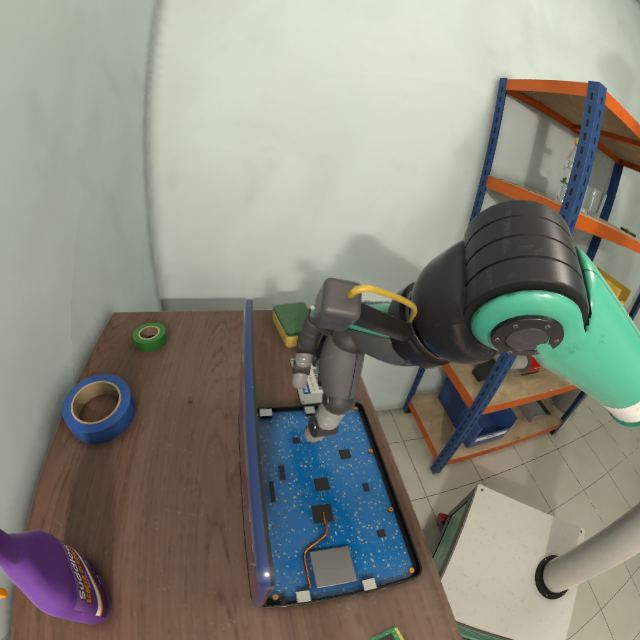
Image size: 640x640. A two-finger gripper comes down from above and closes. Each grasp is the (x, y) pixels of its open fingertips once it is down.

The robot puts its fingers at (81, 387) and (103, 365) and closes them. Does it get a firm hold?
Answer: No

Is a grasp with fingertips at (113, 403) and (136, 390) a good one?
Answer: Yes

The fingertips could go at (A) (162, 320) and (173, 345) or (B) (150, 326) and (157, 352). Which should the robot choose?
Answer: B

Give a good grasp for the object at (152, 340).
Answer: [[130, 344], [171, 334]]

